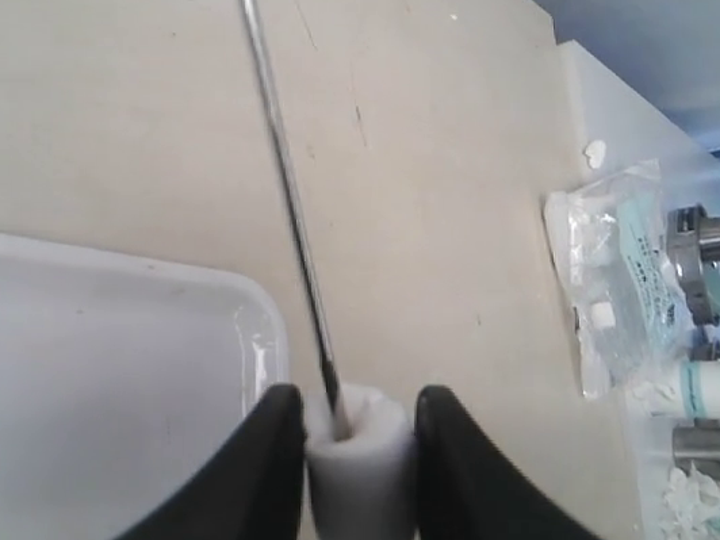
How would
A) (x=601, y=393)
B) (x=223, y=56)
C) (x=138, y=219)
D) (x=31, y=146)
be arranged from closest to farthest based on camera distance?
(x=31, y=146) < (x=138, y=219) < (x=223, y=56) < (x=601, y=393)

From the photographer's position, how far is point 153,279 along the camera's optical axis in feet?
0.795

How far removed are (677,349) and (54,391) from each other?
748 mm

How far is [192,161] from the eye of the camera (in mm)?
278

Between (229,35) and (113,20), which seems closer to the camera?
(113,20)

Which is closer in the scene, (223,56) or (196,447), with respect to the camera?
(196,447)

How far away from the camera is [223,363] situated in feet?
0.891

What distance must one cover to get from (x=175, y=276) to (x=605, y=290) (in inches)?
21.09

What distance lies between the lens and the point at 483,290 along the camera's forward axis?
19.79 inches

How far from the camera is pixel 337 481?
0.107 m

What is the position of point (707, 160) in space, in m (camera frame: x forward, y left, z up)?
(1.690, -0.871, 0.276)

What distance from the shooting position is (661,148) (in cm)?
115.6

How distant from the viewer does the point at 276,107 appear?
1.081 ft

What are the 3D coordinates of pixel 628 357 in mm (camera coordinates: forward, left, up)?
(697, -277, -91)

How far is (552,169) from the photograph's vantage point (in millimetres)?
685

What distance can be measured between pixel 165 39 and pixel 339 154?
121 mm

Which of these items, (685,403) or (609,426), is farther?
(685,403)

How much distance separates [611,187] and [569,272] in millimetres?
142

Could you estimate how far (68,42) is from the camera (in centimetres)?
23.7

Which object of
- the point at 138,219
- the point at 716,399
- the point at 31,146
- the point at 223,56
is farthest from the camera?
the point at 716,399

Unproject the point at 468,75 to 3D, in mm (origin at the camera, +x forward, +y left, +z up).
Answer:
(542, -89, 159)

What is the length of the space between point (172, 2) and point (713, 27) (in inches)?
43.35

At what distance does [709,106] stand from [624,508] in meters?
1.155
